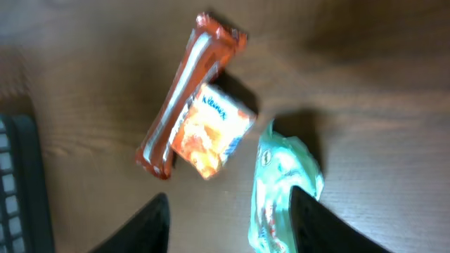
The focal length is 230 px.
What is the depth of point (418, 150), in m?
0.155
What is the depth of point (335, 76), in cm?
17.5
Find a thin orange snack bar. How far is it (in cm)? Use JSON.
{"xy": [218, 41], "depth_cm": 20.2}
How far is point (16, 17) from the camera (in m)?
0.404
